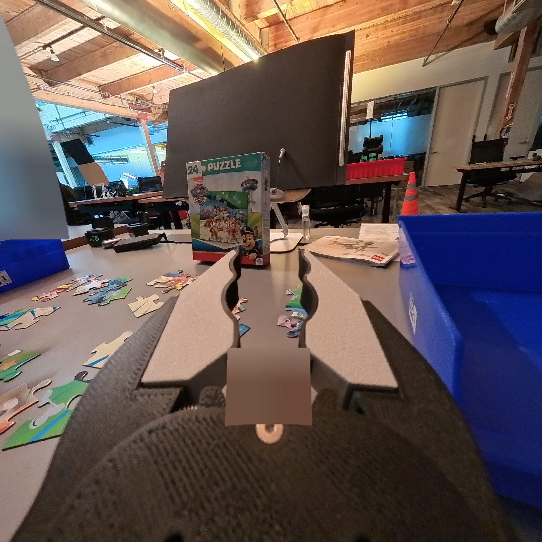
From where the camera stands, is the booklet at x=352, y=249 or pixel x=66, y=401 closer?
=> Pixel x=66, y=401.
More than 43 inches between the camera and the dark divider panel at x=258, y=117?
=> No.
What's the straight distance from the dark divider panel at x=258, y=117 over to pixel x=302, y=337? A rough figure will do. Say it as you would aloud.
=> Twenty-two inches.
